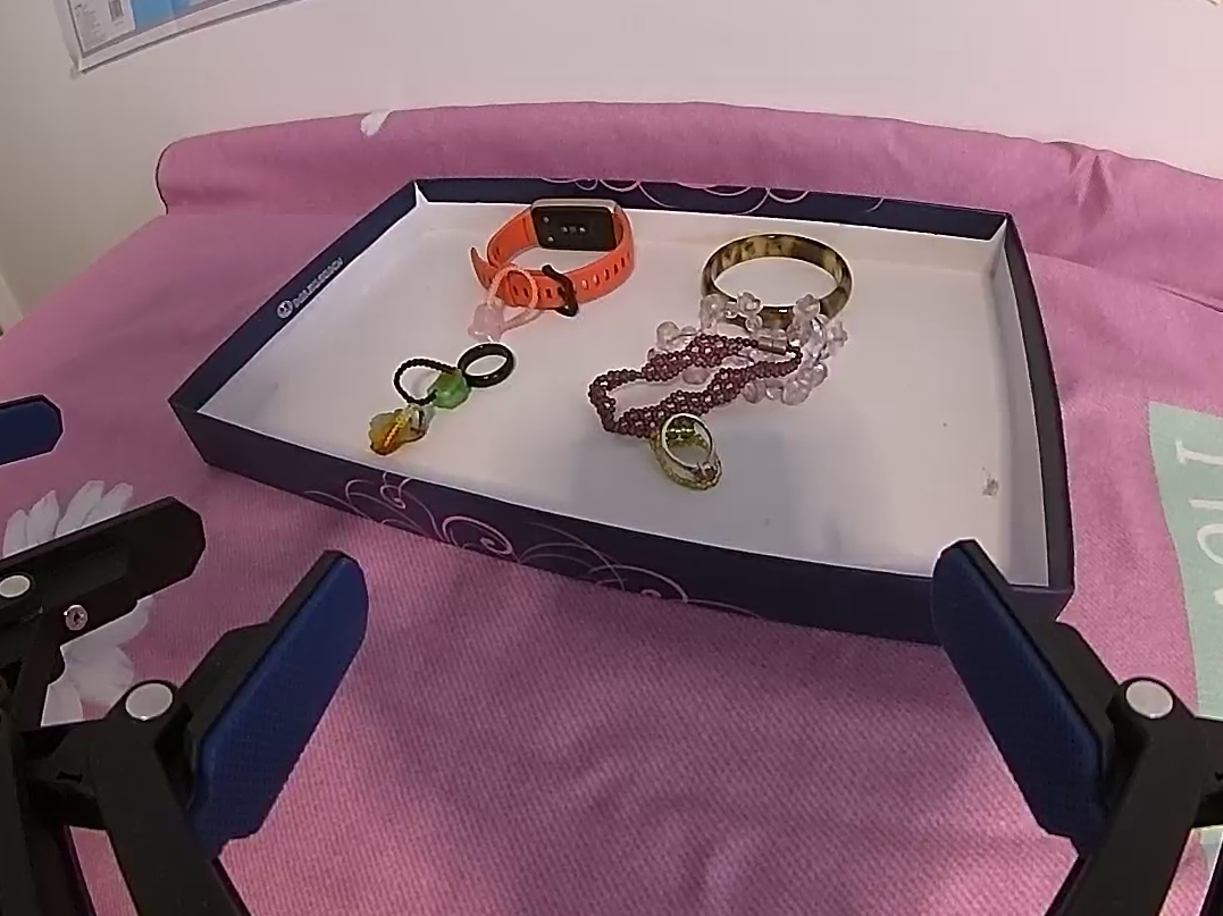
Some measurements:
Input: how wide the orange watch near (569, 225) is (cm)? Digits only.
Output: 7.0
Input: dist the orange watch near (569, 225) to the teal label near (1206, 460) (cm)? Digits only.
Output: 28.6
